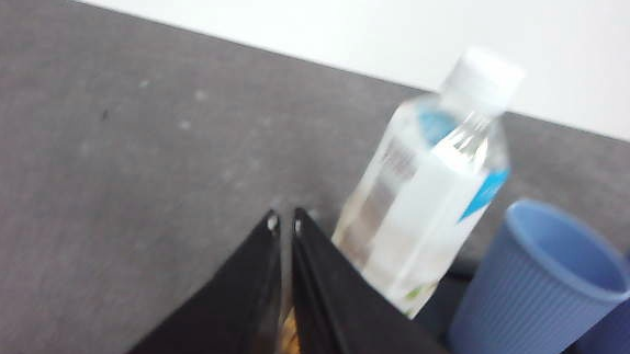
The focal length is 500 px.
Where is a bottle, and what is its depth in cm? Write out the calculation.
Location: (436, 172)
Endpoints: (382, 140), (486, 207)
Size in pixels = sqrt((486 - 382)^2 + (207 - 140)^2) = 124 px
Real size: about 5.8 cm
Distance = focal length * real size / size in pixels = 500 * 5.8 / 124 = 23.4 cm
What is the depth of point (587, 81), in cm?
90.4
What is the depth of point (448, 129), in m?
0.24
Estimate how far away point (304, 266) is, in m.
0.09
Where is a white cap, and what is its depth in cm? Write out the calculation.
Location: (482, 79)
Endpoints: (455, 66), (513, 95)
Size in pixels = sqrt((513 - 455)^2 + (95 - 66)^2) = 65 px
Real size: about 2.9 cm
Distance = focal length * real size / size in pixels = 500 * 2.9 / 65 = 22.3 cm
